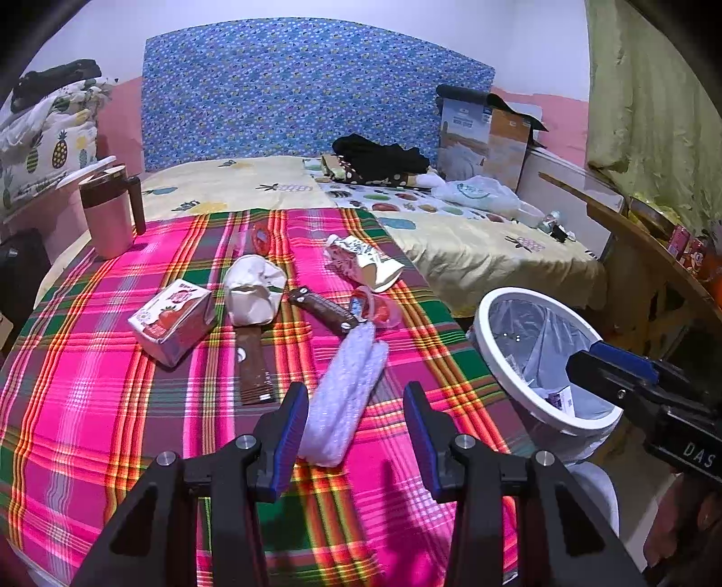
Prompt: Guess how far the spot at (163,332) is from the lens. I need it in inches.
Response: 7.0 in.

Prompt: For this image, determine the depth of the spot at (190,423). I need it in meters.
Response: 0.160 m.

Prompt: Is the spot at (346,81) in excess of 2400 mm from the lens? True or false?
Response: False.

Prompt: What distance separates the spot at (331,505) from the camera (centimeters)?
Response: 13.6 cm.

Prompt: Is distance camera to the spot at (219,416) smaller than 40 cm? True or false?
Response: True.

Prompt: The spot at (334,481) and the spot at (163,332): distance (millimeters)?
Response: 166 mm.

